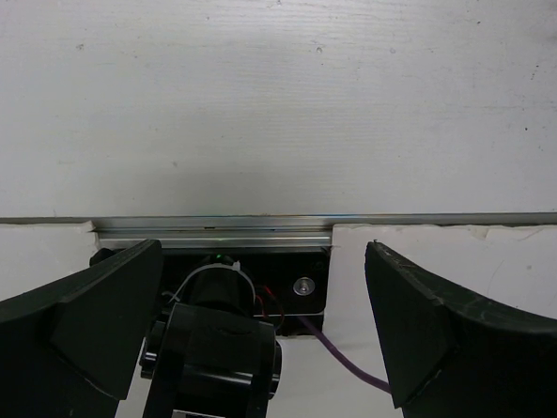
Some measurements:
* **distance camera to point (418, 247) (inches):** 13.2
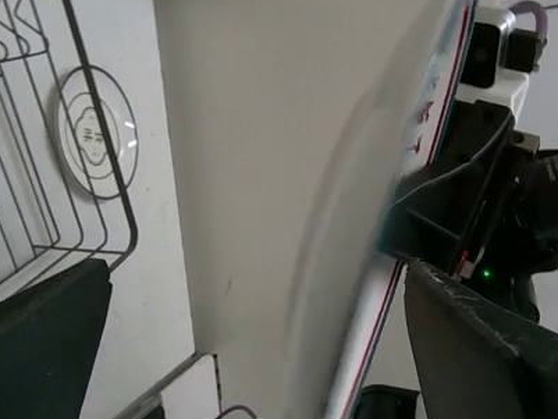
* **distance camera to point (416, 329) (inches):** 5.3
